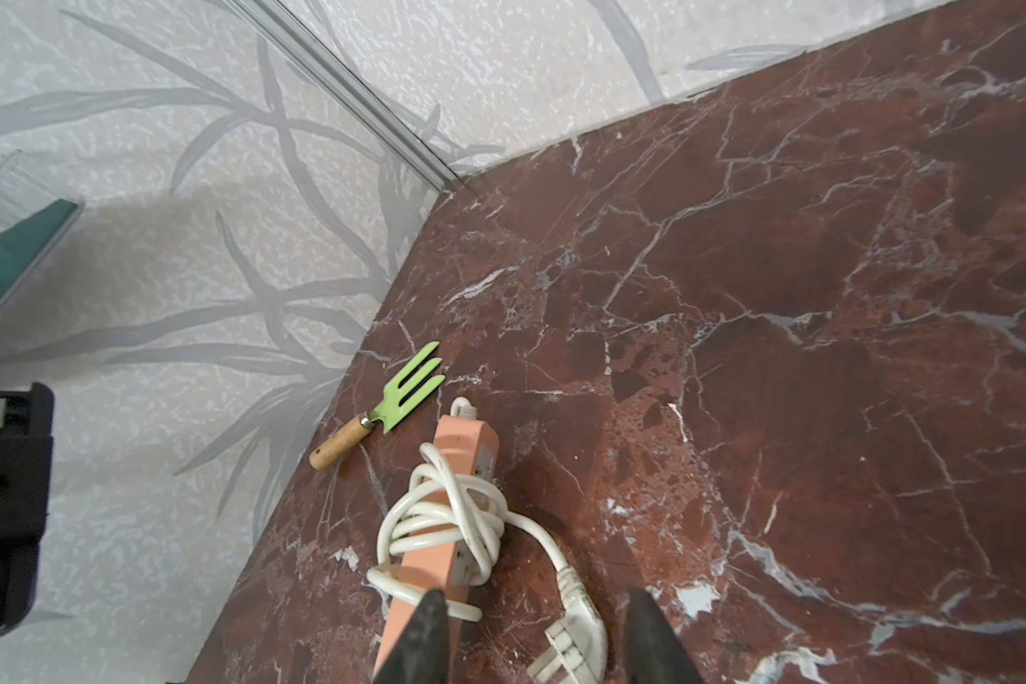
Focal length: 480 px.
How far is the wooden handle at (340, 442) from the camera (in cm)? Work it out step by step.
Real span ≈ 7.5 cm
Endpoints: (312, 466), (363, 424)
Span in pixels = √((363 − 312)² + (466 − 424)²) = 66 px
Distance from the camera = focal length × real span / span in pixels = 480 × 7.5 / 66 = 54.5 cm
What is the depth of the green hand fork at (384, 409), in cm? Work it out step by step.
Real span ≈ 18.3 cm
Endpoints: (321, 470), (439, 358)
Span in pixels = √((439 − 321)² + (470 − 358)²) = 163 px
Distance from the camera = focal length × real span / span in pixels = 480 × 18.3 / 163 = 53.9 cm
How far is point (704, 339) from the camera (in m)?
0.309
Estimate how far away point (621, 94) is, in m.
0.519
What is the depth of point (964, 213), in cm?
24.2
